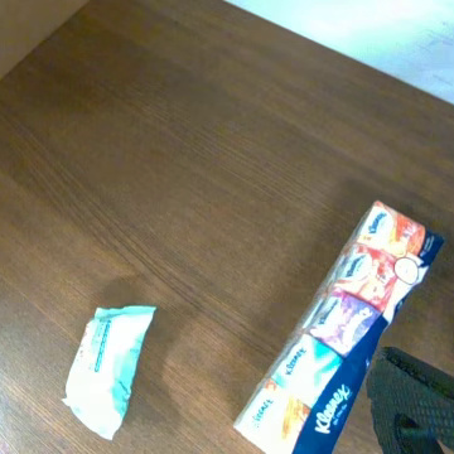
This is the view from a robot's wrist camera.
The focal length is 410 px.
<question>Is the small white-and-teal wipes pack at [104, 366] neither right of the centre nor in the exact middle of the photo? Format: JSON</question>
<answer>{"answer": "yes"}</answer>
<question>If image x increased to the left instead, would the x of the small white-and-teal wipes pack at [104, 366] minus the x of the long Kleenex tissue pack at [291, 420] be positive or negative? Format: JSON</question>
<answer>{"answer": "positive"}</answer>
